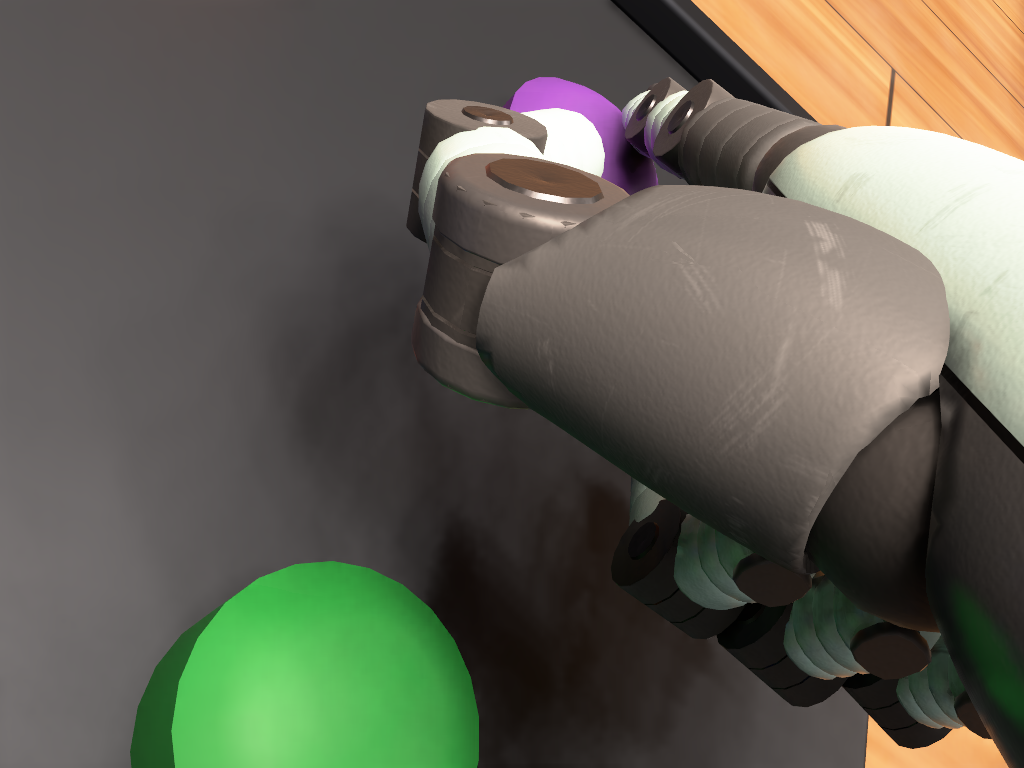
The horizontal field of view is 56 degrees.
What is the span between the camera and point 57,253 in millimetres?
138

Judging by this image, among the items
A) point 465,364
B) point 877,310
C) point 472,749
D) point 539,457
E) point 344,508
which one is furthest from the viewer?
point 539,457

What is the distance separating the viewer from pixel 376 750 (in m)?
0.111

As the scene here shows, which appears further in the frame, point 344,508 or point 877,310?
point 344,508

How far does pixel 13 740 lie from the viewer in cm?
11.0

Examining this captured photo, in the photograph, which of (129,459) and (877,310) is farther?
(129,459)

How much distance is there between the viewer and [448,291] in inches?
3.85

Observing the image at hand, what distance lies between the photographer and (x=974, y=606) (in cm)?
6.2

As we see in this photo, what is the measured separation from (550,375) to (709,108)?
87mm

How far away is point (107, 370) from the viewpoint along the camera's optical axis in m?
0.135

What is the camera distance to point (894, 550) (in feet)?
0.237

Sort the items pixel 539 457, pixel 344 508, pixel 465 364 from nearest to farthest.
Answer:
pixel 465 364, pixel 344 508, pixel 539 457

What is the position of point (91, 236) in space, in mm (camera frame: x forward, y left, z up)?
(143, 62, 22)

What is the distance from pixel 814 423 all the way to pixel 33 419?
0.101 metres

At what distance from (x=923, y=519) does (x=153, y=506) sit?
0.099m

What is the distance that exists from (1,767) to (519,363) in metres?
0.075

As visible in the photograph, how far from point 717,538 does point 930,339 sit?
5.7 centimetres

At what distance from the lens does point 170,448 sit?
0.136 m

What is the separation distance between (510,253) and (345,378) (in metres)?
0.072

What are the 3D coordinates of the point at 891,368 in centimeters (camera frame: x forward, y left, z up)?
(7.3, -2.9, 0.1)

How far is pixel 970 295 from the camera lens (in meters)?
0.074

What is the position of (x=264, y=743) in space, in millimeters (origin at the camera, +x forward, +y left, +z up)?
(105, 27, -39)
